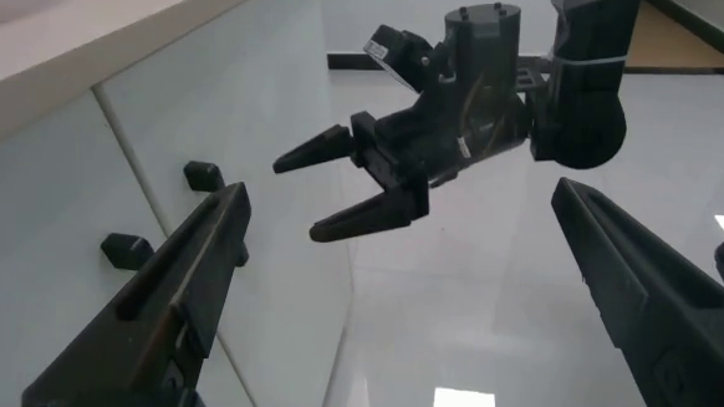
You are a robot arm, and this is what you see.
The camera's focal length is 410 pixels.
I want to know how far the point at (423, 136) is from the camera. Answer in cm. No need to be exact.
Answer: 28 centimetres.
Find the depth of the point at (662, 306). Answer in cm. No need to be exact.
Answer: 7 centimetres.
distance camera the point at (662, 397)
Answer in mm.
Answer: 74 millimetres.
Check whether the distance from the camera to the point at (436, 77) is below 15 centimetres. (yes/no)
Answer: No.
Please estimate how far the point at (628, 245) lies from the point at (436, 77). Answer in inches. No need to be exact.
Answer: 8 inches.
